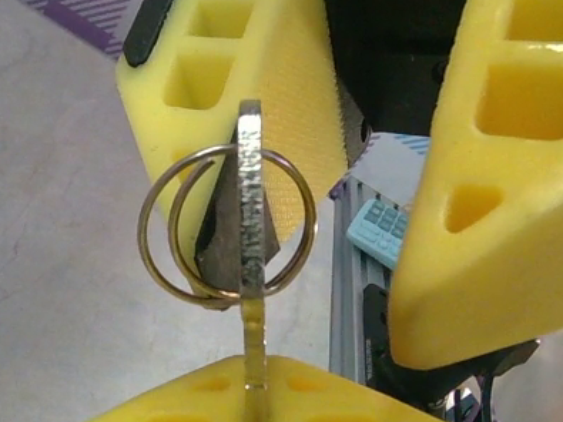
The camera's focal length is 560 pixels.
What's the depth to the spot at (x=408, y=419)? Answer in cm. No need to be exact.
Approximately 7cm

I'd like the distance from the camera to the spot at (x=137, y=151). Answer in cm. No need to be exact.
Approximately 51cm

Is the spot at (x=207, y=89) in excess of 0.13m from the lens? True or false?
False

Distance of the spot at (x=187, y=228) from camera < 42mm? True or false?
False

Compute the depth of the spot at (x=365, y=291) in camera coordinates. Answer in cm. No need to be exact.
Approximately 56cm

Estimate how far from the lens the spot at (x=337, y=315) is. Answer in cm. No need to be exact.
Approximately 51cm

